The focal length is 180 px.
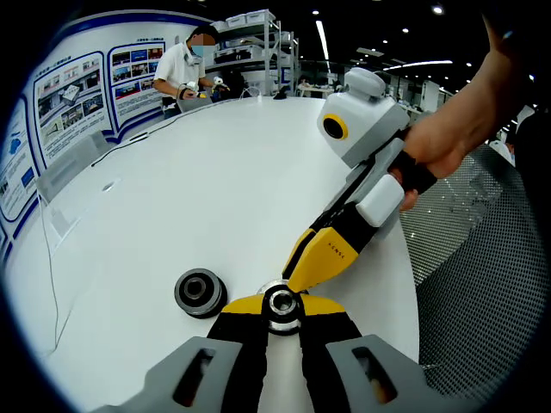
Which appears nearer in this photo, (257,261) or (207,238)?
(257,261)

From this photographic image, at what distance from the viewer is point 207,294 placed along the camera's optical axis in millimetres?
122

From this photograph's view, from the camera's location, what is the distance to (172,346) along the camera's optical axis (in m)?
0.099

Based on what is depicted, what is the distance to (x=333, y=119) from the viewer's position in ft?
0.456

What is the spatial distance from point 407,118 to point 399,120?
0.038 ft

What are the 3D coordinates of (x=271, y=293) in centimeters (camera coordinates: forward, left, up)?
(12.3, 0.6, -6.0)

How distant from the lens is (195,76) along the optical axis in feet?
3.757

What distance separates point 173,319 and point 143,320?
36 mm

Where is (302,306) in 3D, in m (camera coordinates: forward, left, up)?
(0.097, -0.013, -0.056)

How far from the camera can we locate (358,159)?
0.156 m

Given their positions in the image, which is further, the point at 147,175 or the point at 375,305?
the point at 147,175

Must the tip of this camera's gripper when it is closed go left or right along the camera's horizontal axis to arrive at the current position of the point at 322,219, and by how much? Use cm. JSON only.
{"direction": "right", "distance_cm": 3.2}

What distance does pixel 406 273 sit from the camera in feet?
0.486

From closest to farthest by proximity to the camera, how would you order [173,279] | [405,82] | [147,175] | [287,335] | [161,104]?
[287,335] → [173,279] → [147,175] → [161,104] → [405,82]

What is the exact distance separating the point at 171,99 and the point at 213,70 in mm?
1322

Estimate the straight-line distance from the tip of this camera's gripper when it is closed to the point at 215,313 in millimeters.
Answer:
61

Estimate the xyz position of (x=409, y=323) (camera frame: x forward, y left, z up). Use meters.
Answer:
(0.108, -0.113, -0.099)

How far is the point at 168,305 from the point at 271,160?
0.933 ft

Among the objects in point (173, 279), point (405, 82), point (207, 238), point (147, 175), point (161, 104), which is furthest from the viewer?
point (405, 82)

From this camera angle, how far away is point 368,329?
112 millimetres

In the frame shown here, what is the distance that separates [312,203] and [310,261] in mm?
133

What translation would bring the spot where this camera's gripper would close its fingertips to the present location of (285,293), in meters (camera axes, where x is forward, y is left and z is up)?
(0.007, 0.000, 0.000)

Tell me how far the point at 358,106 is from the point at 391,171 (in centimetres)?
5.9

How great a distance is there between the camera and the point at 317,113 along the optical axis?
0.715 metres

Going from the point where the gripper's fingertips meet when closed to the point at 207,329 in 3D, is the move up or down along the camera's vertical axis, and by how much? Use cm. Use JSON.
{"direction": "down", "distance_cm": 3.6}

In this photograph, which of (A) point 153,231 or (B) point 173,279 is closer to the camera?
(B) point 173,279

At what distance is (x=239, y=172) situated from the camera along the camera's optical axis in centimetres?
30.0
